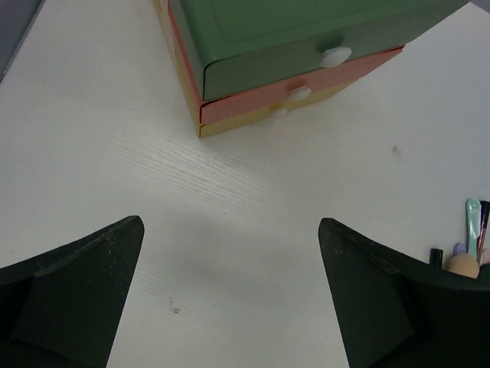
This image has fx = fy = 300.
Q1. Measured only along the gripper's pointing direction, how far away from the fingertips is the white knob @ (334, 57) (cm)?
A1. Roughly 11.1 cm.

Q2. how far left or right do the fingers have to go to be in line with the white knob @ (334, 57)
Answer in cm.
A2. Probably 6.6 cm to the right.

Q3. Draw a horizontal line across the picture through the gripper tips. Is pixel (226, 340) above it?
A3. No.

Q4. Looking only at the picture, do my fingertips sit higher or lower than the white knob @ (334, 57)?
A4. The fingertips are lower in the picture.

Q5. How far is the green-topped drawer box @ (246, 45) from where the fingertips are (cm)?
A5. I'd put it at 9.3 cm.

